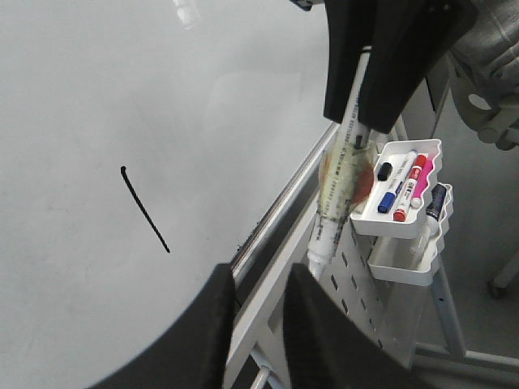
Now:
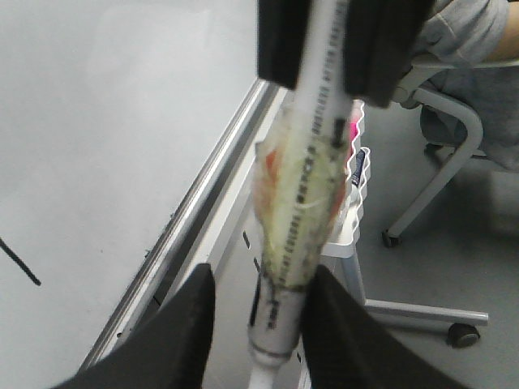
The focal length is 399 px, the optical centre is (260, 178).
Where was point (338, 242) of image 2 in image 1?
[416, 270]
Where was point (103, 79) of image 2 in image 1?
[213, 121]
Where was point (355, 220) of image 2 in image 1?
[434, 250]
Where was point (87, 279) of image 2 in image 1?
[197, 256]
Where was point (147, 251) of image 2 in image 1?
[239, 246]
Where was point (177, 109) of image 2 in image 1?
[264, 143]
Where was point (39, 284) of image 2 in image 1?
[169, 252]
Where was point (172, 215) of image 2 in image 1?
[258, 222]
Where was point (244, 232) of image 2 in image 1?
hidden
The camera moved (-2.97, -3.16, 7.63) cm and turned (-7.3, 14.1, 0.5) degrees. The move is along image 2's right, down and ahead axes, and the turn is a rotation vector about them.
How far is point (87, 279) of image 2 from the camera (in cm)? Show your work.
Same point in image 1: (197, 256)
Lens distortion: small
Without the rotation = (197, 256) rotated by (7.3, -14.1, -0.5) degrees = (93, 209)
Parallax in y = 209 − 279 = -70 px
Pixels from centre = 209 − 178 = 31 px
Depth = (focal length × move down − pixels from centre × move ahead) ÷ parallax = (399 × (-3.16) − 31 × 7.63) ÷ (-70) = (-1260.84 − 236.53) ÷ (-70) = -1497.37 ÷ (-70) = 21.4 cm
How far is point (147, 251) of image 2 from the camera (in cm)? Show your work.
Same point in image 1: (239, 246)
Lens distortion: small
Without the rotation = (239, 246) rotated by (7.3, -14.1, -0.5) degrees = (138, 197)
Parallax in y = 197 − 251 = -54 px
Pixels from centre = 197 − 178 = 19 px
Depth = (focal length × move down − pixels from centre × move ahead) ÷ parallax = (399 × (-3.16) − 19 × 7.63) ÷ (-54) = (-1260.84 − 144.97) ÷ (-54) = -1405.81 ÷ (-54) = 26.0 cm
